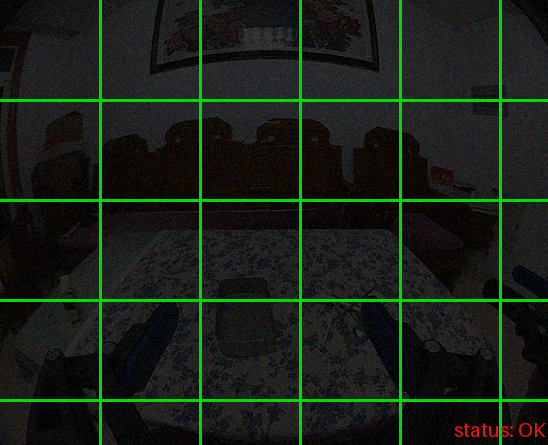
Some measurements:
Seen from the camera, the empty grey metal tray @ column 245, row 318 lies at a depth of 0.50 m.
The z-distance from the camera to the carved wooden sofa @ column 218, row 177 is 1.57 m.
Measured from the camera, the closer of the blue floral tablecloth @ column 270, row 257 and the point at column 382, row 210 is the blue floral tablecloth @ column 270, row 257.
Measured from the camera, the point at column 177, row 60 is 1.31 m away.
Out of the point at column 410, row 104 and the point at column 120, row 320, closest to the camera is the point at column 120, row 320.
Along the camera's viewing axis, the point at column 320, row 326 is 0.48 m out.
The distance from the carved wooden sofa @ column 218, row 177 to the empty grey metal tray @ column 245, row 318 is 1.25 m.
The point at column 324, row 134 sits 1.53 m from the camera.
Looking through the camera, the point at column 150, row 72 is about 1.33 m away.
